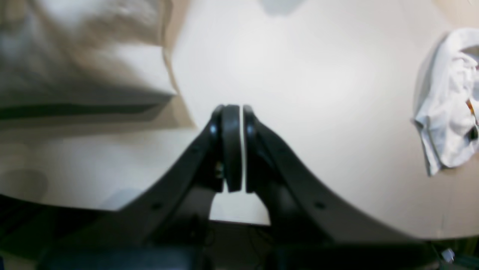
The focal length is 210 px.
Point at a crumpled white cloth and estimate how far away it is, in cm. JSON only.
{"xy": [447, 105], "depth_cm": 36.2}
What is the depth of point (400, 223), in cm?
35.5
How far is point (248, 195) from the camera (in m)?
0.237
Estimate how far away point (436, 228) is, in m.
0.401
